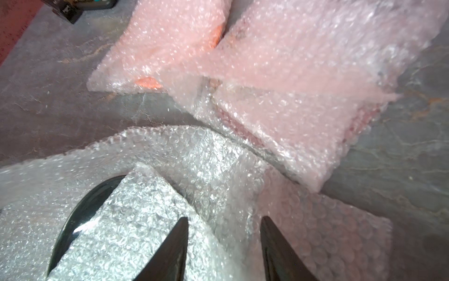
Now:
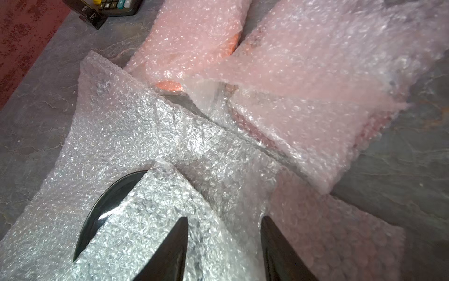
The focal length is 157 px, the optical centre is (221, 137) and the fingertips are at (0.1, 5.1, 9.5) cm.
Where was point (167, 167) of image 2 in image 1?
[147, 170]
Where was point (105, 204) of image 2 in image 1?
[82, 214]
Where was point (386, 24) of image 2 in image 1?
[373, 12]
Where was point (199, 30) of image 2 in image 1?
[180, 22]
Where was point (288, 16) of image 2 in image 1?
[273, 5]
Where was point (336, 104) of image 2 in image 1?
[324, 97]
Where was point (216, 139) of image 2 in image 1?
[201, 139]
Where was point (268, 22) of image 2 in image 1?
[253, 12]
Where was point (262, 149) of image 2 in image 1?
[249, 148]
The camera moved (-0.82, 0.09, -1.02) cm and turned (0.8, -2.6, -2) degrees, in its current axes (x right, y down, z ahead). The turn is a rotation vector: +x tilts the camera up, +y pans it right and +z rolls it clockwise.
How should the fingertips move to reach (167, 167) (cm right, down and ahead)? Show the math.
In image 1: (147, 170)
Lens distortion: small
Without the rotation = (147, 170) rotated by (-0.8, 2.6, 2) degrees = (154, 169)
Parallax in x = 154 - 167 = -13 px
Pixels from centre = 154 - 221 = -67 px
Depth = (focal length * move right - pixels from centre * move ahead) / parallax = (157 * (-0.82) - (-67) * (-1.02)) / (-13) = (-128.74 - 68.34) / (-13) = -197.08 / (-13) = 15.2 cm
Right of the camera: about -5.3 cm
Down from the camera: about 2.6 cm
Offset = (right, down, depth) - fingertips = (-5.3, 2.6, 15.2) - (0.1, 5.1, 9.5) = (-5.4, -2.5, 5.7) cm
Would the fingertips close on that exact spot? no
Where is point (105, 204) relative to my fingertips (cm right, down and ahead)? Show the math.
In image 1: (82, 214)
Lens distortion: small
Without the rotation = (82, 214) rotated by (-0.8, 2.6, 2) degrees = (91, 209)
Parallax in x = 91 - 105 = -14 px
Pixels from centre = 91 - 221 = -130 px
Depth = (focal length * move right - pixels from centre * move ahead) / parallax = (157 * (-0.82) - (-130) * (-1.02)) / (-14) = (-128.74 - 132.6) / (-14) = -261.34 / (-14) = 18.7 cm
Right of the camera: about -13.8 cm
Down from the camera: about 7.4 cm
Offset = (right, down, depth) - fingertips = (-13.8, 7.4, 18.7) - (0.1, 5.1, 9.5) = (-13.9, 2.3, 9.2) cm
Would the fingertips close on that exact spot? no
